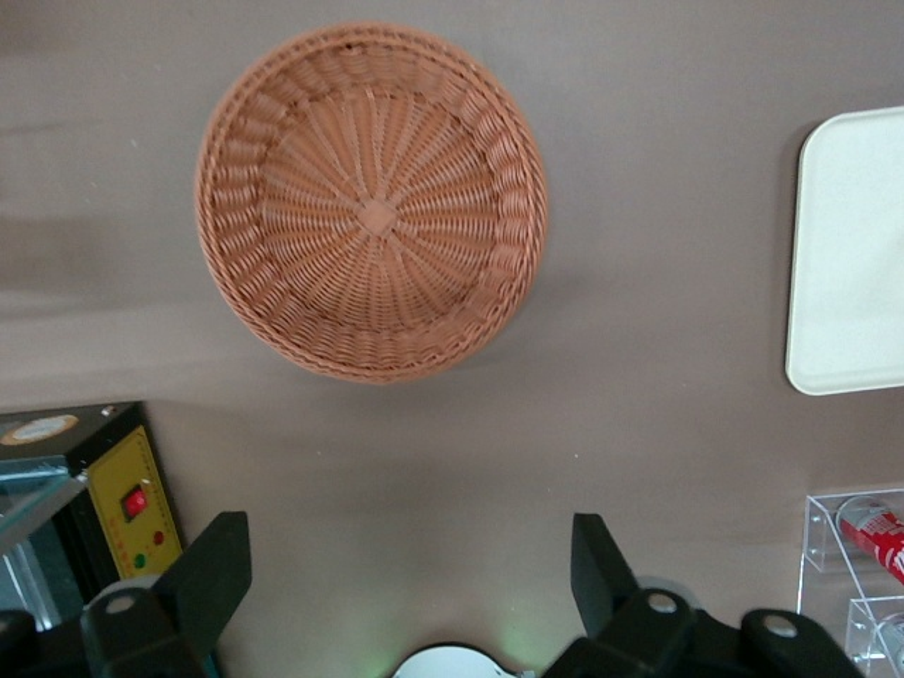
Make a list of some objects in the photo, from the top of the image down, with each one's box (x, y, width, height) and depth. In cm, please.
brown wicker basket: [196, 24, 351, 359], 49.8 cm
white plastic tray: [785, 107, 119, 289], 53.7 cm
black and yellow machine: [0, 403, 182, 226], 46.5 cm
clear acrylic rack: [797, 489, 107, 189], 62.8 cm

